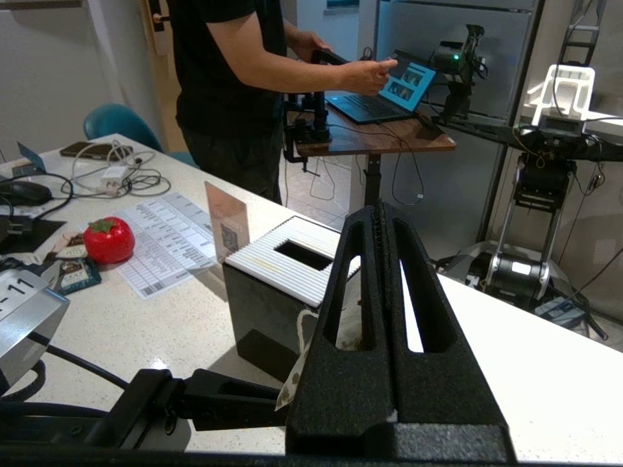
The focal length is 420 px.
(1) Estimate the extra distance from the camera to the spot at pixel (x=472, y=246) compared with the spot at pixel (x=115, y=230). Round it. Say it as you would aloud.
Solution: Ninety-four centimetres
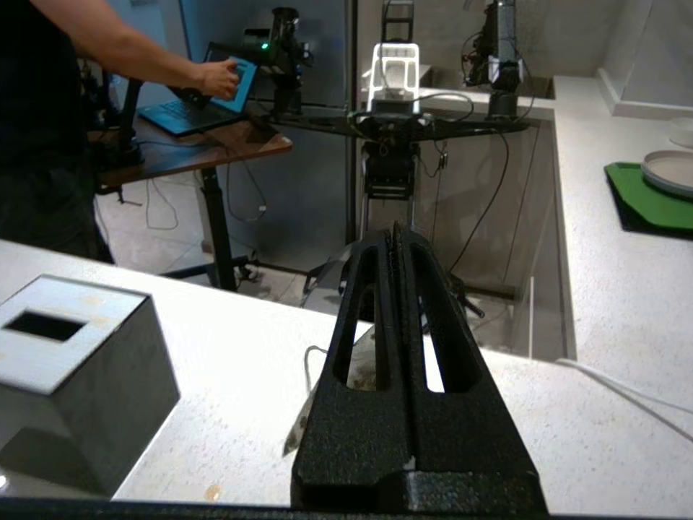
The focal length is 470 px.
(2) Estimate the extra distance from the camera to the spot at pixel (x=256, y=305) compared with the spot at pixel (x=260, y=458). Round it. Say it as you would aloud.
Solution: Twenty centimetres
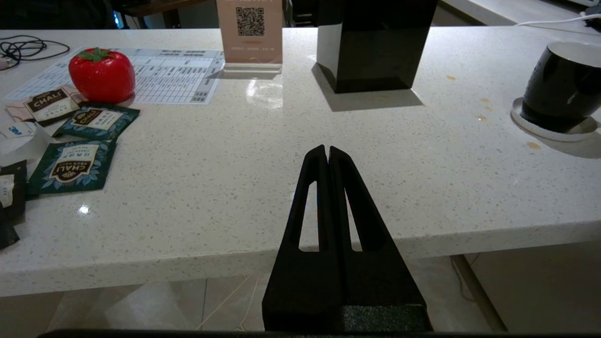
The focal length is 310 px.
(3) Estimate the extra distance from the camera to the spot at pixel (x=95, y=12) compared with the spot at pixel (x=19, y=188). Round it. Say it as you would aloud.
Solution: Fifty-two centimetres
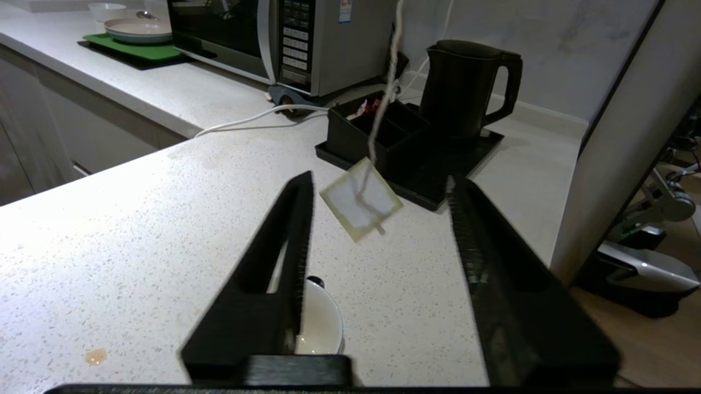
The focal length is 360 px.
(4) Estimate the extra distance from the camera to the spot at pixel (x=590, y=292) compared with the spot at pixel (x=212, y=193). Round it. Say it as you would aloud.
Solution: One hundred six centimetres
